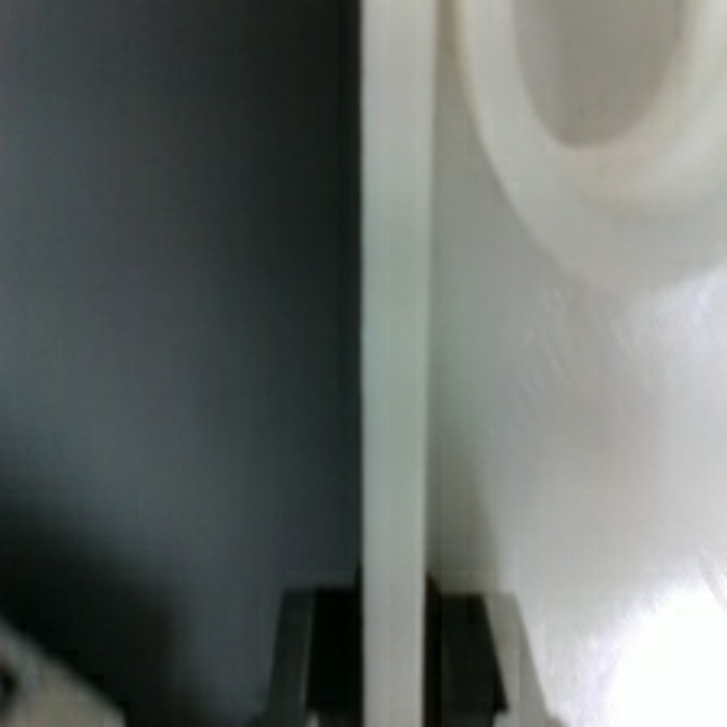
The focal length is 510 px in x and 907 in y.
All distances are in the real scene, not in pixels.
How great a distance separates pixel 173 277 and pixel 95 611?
0.050m

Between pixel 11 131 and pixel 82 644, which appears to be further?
pixel 82 644

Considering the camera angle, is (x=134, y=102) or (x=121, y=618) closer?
(x=134, y=102)

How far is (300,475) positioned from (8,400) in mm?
64

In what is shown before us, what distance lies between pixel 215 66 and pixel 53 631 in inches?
3.30

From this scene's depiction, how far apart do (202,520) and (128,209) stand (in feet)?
0.125

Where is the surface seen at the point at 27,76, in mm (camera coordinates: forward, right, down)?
(95, -63, -29)

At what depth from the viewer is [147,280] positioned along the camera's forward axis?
10.0cm

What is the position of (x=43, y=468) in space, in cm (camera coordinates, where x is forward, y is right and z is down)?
(11.1, -7.0, 1.4)

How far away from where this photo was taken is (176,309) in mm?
100

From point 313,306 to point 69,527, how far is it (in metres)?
0.063

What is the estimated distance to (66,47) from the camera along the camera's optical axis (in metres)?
0.094

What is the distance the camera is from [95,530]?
0.112 meters

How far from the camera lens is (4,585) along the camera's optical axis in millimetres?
119

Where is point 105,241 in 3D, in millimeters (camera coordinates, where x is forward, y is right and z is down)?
(99, -51, -13)

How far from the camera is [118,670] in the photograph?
118mm

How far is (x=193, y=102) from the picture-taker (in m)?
0.093

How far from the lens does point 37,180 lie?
99 millimetres

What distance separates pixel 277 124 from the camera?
9.2 cm
